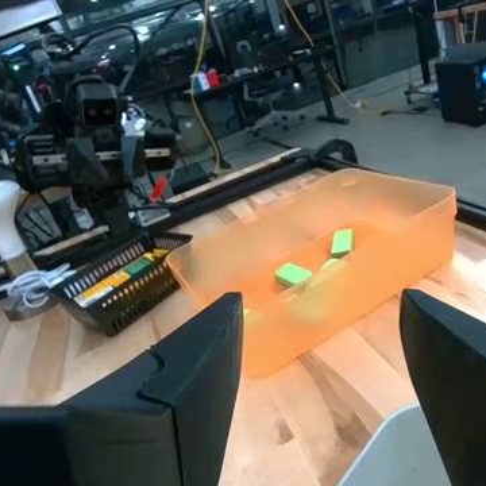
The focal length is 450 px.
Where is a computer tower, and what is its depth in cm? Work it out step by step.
Position in the image: (469, 83)
Opposite edges: (465, 60), (473, 126)
Size in pixels = sqrt((473 - 465)^2 + (126 - 60)^2) = 66 px
Actual size: about 47.9 cm
Depth = focal length * actual size / size in pixels = 450 * 47.9 / 66 = 326.6 cm
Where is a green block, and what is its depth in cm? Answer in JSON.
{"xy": [342, 238], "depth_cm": 51.4}
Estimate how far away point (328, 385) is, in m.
0.338
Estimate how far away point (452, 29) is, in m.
3.518
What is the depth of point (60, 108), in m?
0.582
